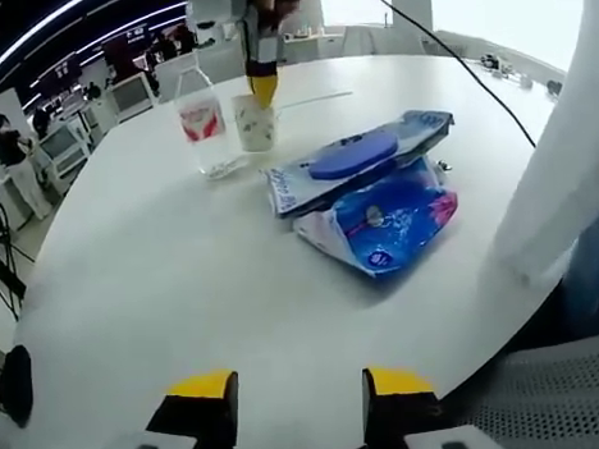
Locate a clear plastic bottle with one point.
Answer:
(200, 115)

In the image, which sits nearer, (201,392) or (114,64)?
(201,392)

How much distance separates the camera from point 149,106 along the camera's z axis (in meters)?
2.102

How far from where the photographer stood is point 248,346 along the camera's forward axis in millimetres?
181

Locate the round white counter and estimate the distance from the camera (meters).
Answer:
(165, 282), 0.236 meters

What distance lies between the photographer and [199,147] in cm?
32.7

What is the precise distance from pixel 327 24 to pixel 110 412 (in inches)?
188.53

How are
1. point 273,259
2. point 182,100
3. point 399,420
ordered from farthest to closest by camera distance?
point 182,100, point 273,259, point 399,420

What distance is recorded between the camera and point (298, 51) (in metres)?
2.663

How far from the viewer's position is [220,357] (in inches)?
6.90

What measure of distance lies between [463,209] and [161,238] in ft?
1.123

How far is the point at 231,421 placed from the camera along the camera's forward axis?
3.08 inches

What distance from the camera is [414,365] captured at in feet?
0.499

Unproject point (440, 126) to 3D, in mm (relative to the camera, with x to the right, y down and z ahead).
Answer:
(144, -105, 239)

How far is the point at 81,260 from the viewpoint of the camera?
28.7cm

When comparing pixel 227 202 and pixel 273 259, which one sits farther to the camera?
pixel 227 202

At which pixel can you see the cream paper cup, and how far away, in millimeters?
(255, 120), 337 millimeters

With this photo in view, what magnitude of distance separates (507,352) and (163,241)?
35.3cm

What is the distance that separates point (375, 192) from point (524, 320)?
0.171 m

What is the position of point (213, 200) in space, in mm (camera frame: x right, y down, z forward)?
(-107, -32, 324)
